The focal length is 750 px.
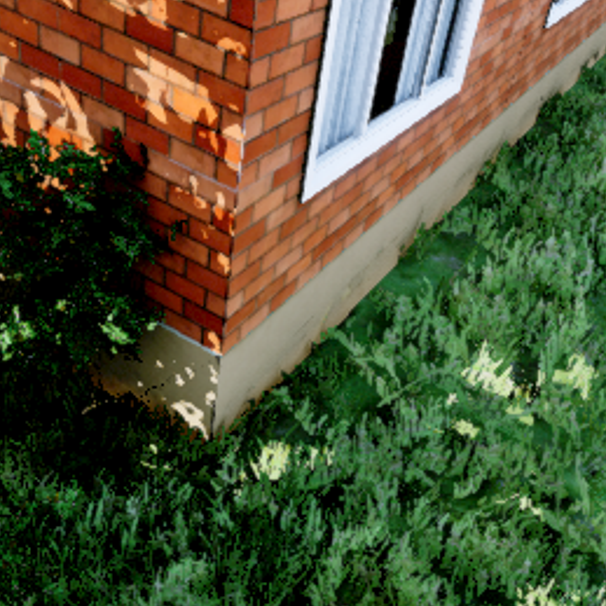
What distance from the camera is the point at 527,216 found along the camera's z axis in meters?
6.49

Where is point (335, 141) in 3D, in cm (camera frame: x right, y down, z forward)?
(20, -93, 428)

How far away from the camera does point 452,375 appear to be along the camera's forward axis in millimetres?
5148

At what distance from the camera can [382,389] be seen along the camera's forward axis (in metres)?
4.90

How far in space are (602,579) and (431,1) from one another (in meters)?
3.56

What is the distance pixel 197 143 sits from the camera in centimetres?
338

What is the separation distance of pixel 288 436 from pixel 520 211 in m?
3.16

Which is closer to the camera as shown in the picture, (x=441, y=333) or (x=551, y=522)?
(x=551, y=522)

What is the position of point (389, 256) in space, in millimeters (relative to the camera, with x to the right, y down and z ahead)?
(681, -369, 5720)

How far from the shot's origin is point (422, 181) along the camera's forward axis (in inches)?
217

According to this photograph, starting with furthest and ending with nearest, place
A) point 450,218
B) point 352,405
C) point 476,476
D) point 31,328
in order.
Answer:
point 450,218
point 352,405
point 476,476
point 31,328

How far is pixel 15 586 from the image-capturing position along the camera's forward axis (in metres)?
3.56

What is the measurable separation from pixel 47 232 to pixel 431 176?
3.08 meters

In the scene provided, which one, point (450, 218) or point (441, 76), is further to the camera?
point (450, 218)

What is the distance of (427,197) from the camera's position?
5855 millimetres

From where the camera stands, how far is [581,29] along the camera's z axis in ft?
26.5

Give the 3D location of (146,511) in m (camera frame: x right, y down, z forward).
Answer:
(-0.70, 0.98, 4.15)

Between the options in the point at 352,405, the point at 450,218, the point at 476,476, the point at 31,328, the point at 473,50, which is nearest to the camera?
the point at 31,328

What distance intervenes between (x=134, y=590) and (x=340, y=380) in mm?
1748

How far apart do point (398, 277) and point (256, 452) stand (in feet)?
6.64

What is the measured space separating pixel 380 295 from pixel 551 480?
179cm

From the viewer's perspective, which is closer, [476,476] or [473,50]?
[476,476]

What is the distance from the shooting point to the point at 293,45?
316 cm
